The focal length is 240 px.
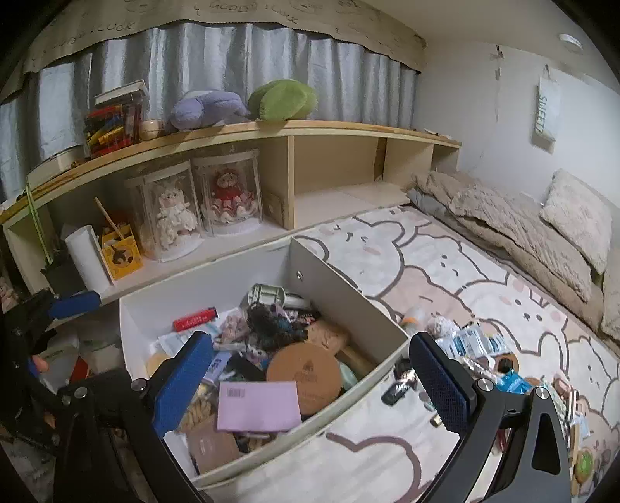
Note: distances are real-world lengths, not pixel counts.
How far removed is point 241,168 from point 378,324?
19.67 inches

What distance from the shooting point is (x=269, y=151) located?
537 millimetres

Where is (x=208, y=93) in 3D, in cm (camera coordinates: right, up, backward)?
(-18.4, 30.8, -31.3)

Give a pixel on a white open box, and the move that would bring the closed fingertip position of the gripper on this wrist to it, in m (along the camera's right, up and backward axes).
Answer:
(341, 284), offset (0.041, 0.010, -0.211)

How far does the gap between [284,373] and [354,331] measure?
12.5cm

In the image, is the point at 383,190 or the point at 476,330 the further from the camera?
the point at 383,190

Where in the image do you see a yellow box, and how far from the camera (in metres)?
[117, 254], 0.408 metres

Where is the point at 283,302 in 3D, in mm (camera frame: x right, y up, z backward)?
(-48, -62, -400)

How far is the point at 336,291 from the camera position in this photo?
1.164ft

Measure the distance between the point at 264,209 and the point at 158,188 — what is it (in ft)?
1.01

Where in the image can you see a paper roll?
(87, 259)

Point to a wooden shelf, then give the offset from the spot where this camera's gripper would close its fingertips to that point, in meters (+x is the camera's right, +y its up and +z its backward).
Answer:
[271, 131], offset (-0.088, 0.321, -0.314)

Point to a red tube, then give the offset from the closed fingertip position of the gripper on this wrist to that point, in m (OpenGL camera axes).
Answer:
(193,319), offset (-0.197, -0.051, -0.224)

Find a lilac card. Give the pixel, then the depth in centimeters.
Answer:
(257,404), 23.3 centimeters

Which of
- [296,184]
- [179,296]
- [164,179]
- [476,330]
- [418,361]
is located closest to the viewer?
[418,361]

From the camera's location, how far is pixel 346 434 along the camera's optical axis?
0.26 m

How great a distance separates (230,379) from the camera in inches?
11.37

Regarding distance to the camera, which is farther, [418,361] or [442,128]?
[442,128]

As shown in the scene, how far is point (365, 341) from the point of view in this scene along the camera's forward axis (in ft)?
1.08

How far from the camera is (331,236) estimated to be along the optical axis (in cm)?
62.6

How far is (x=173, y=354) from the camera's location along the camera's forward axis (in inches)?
11.25

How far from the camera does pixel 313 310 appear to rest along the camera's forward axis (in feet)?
1.36

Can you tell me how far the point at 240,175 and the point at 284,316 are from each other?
1.411 feet
